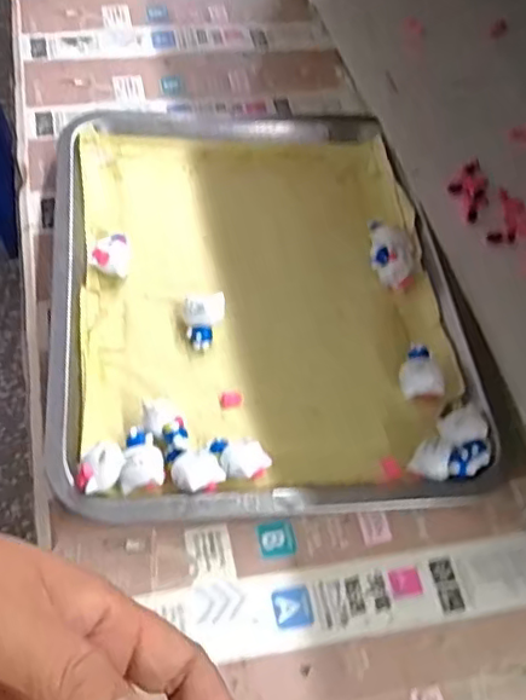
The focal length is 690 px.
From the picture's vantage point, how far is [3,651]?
0.202 meters

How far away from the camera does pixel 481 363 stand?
446 mm

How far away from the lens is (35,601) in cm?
21.3

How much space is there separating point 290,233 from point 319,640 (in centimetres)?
26.9

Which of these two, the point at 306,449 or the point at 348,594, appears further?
the point at 306,449

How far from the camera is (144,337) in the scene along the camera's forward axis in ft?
1.407

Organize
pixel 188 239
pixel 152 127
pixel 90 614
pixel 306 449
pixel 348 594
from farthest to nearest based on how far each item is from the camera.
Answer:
pixel 152 127 → pixel 188 239 → pixel 306 449 → pixel 348 594 → pixel 90 614

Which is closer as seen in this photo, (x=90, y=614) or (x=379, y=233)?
(x=90, y=614)

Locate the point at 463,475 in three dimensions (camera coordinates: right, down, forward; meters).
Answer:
(0.109, 0.069, 0.385)

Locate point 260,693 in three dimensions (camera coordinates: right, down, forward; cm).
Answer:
(-0.1, 16.5, 32.9)

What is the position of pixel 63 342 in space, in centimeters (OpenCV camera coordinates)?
(-12.1, -0.4, 41.0)

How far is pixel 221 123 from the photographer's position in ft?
1.765

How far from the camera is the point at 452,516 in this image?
39.3cm

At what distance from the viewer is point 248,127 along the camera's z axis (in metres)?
0.543

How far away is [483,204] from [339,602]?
0.303 m

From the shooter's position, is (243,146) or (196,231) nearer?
(196,231)

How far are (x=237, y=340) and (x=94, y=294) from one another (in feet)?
0.315

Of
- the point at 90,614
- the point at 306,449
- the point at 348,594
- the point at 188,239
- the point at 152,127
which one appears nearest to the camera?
the point at 90,614

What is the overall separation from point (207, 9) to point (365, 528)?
0.495 meters

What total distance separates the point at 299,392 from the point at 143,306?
0.114 metres

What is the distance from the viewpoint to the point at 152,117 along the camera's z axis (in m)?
0.521

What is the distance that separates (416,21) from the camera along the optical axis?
638 millimetres

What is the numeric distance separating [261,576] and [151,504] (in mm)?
70
